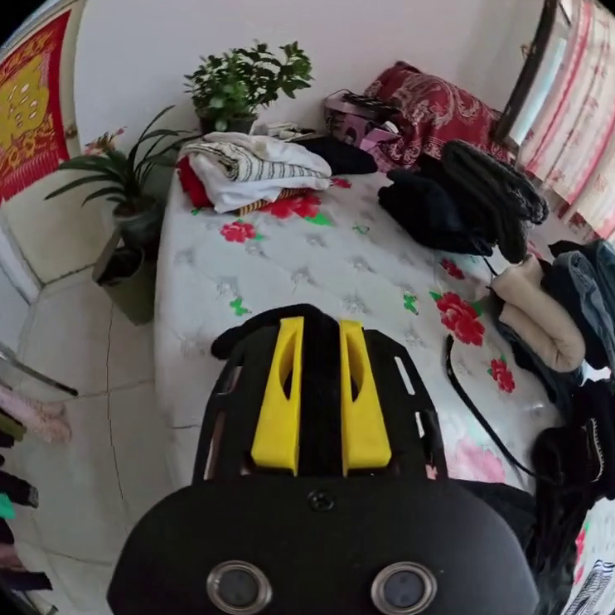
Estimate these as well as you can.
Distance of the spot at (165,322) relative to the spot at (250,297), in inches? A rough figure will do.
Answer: About 7 inches.
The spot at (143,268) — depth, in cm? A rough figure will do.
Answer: Depth: 127 centimeters.
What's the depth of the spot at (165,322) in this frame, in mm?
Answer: 407 millimeters or so.
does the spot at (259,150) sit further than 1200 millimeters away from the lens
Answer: No
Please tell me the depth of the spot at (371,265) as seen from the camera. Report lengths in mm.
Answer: I'd estimate 601 millimeters.
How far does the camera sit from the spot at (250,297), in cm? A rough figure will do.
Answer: Looks like 47 centimeters.
